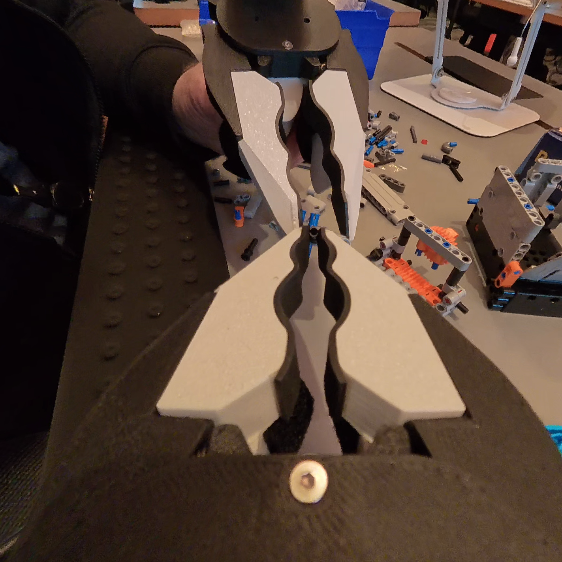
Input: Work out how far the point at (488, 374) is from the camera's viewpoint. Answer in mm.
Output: Around 68 mm.
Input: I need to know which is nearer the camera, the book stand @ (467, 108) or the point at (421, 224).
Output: The point at (421, 224) is closer.
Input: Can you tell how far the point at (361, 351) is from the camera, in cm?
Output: 7.6 cm, roughly.
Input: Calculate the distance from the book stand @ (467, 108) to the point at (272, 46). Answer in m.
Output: It's about 0.444 m.
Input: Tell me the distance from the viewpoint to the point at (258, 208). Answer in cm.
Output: 31.0 cm.
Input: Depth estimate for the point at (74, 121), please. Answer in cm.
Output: Maybe 31.0 cm.
